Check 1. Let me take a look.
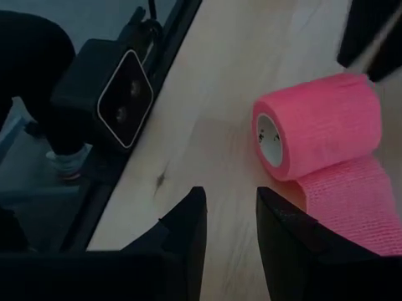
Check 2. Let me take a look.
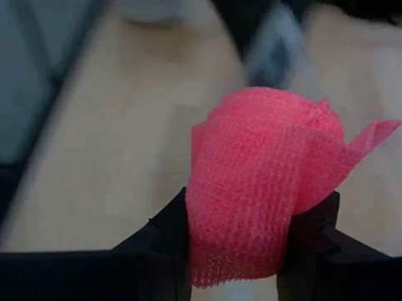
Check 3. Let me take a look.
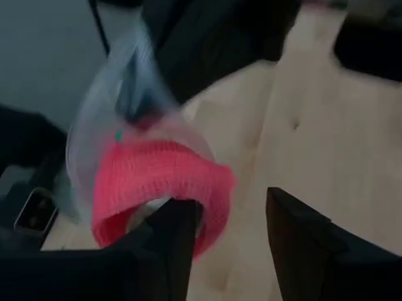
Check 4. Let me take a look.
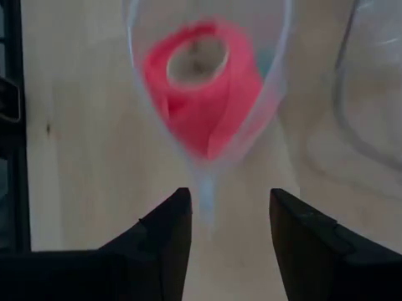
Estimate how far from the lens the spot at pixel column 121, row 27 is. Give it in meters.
approximately 0.294 m

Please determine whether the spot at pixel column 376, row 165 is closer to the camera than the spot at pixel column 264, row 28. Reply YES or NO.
YES

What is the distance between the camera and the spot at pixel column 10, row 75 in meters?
approximately 0.292 m

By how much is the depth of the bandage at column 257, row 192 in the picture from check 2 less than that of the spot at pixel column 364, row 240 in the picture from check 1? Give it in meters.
0.063 m

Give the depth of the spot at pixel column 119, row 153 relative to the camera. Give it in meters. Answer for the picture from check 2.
approximately 0.281 m

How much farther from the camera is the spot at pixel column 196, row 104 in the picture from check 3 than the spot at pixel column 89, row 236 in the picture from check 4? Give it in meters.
0.115 m

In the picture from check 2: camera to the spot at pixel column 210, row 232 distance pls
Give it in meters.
approximately 0.073 m

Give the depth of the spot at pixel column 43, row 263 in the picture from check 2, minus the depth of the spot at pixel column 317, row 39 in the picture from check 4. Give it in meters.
-0.233 m

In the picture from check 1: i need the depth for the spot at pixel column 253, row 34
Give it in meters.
approximately 0.207 m

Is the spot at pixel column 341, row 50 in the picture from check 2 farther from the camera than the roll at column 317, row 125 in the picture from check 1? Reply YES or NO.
YES

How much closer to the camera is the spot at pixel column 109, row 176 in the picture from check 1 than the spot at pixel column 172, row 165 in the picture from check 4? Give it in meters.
0.094 m

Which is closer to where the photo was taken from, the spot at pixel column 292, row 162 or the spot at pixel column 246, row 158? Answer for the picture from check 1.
the spot at pixel column 292, row 162

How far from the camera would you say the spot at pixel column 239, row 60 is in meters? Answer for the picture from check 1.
approximately 0.197 m

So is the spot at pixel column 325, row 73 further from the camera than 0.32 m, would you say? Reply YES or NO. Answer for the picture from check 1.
NO

